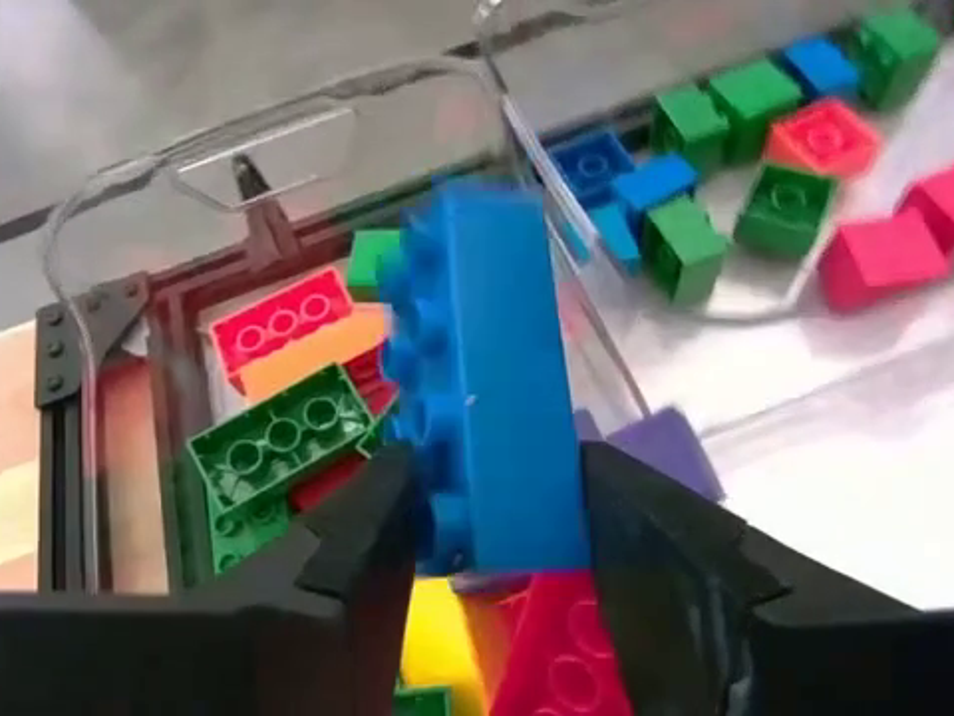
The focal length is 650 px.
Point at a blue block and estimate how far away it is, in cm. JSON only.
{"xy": [476, 360], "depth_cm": 10.0}
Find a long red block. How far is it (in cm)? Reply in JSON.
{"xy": [881, 259], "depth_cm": 24.2}
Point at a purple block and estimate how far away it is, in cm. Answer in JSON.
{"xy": [660, 438], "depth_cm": 15.9}
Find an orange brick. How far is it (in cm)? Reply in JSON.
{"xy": [356, 335], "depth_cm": 27.0}
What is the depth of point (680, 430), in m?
0.160
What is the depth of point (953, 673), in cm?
3.7
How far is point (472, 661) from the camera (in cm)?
17.2
